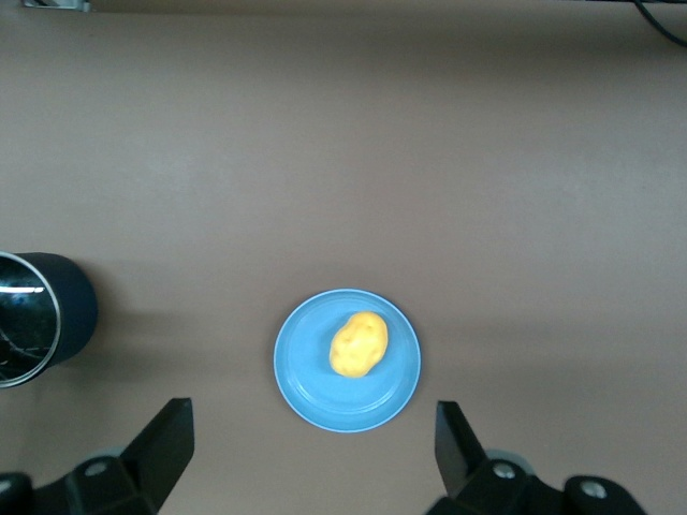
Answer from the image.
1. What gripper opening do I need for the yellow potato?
That'd be about 0.063 m.
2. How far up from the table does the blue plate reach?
Its top is 0.019 m up.
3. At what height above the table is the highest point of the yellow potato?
Its top is 0.052 m up.
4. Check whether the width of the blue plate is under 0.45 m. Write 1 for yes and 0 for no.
1
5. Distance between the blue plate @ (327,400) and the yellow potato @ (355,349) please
approx 0.105 m
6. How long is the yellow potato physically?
Roughly 0.091 m at its longest.
